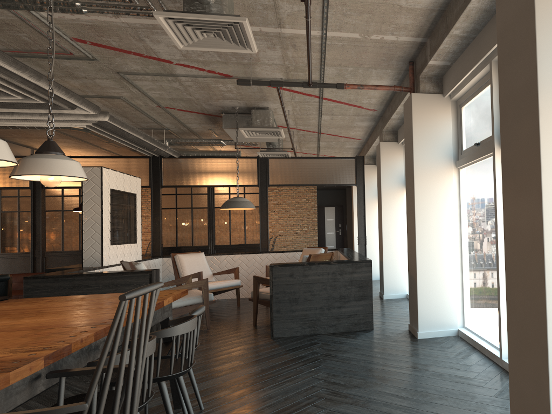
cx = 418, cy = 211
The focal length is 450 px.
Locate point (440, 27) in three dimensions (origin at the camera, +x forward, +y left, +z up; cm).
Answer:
(415, -20, 170)

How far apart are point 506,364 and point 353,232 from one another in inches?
386

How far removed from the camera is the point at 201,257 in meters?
7.45

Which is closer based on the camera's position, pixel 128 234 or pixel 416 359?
pixel 416 359

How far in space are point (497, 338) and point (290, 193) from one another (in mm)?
10921

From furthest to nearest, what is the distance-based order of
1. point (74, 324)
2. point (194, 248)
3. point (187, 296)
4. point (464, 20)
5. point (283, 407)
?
point (194, 248), point (187, 296), point (464, 20), point (283, 407), point (74, 324)

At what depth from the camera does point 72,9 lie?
3.32m

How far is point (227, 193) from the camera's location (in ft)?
32.5

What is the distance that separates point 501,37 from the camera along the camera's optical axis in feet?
8.42

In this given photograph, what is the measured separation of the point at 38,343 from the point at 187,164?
777 centimetres

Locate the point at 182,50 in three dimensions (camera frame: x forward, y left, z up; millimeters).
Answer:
(4624, 2436, 1661)

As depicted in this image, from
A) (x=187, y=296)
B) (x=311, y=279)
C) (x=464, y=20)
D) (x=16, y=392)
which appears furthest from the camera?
(x=187, y=296)

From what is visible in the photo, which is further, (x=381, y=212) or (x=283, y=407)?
(x=381, y=212)

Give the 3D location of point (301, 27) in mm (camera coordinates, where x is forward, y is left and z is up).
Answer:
(4195, 1096, 1719)

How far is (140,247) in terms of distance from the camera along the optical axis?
698 centimetres

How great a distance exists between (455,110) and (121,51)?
11.6 ft

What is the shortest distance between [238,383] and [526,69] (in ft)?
10.4

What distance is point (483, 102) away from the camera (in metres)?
4.38

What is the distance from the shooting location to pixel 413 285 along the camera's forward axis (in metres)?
5.01

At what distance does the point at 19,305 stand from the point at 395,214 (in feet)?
17.4

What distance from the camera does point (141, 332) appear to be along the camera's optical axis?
157cm

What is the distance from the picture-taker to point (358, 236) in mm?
9457

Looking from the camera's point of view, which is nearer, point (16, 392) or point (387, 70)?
point (16, 392)
